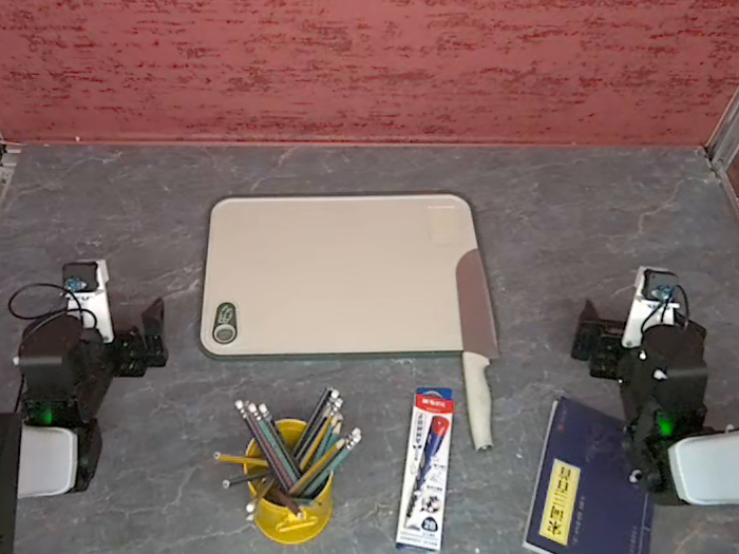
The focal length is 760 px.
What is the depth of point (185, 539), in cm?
85.1
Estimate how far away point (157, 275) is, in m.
1.078
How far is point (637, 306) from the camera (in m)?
0.840
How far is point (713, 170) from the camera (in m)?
1.243
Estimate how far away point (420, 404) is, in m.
0.941
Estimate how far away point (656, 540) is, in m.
0.851
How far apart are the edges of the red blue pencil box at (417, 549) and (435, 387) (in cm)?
19.2
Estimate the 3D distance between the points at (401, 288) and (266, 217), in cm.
23.3
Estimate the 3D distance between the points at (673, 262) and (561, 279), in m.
0.171
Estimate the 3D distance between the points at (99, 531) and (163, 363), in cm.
19.6
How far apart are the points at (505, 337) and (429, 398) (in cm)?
14.6
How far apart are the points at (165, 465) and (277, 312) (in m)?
0.242
